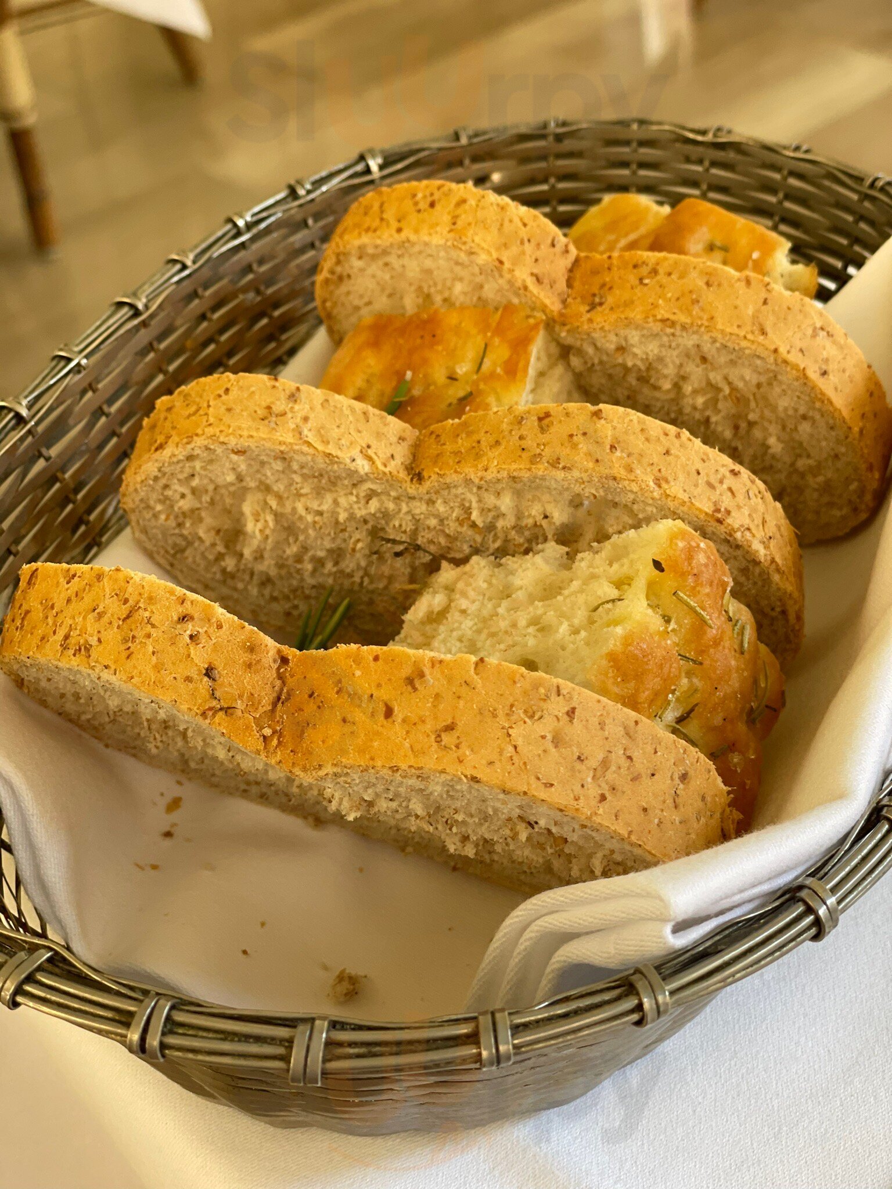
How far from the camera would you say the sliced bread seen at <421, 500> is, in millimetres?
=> approximately 358 mm
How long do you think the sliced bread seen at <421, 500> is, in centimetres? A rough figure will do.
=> approximately 15 cm
